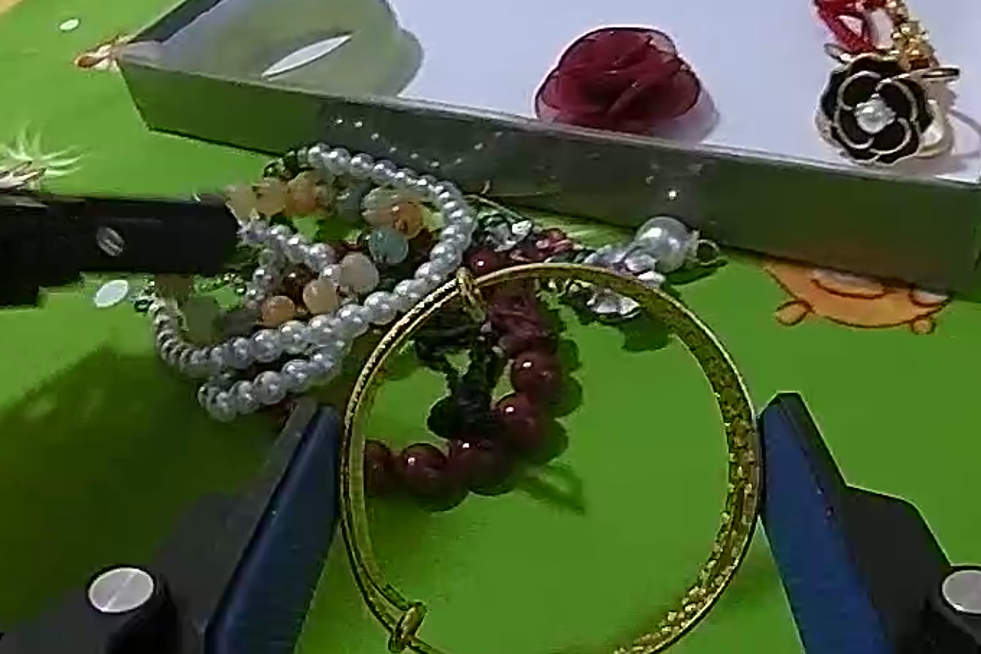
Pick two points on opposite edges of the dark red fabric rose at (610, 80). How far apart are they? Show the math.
Real size: about 4.4 cm
Edge pixels: (546, 80), (697, 80)
Apparent size = 697 - 546 = 151 px
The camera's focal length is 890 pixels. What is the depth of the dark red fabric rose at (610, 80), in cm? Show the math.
Depth = focal length * real size / apparent size = 890 * 4.4 / 151 = 25.9 cm
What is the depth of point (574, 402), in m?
0.194
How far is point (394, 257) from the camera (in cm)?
21.7
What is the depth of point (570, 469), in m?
0.180
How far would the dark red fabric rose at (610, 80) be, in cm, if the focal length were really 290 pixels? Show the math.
Depth = focal length * real size / apparent size = 290 * 4.4 / 151 = 8.5 cm
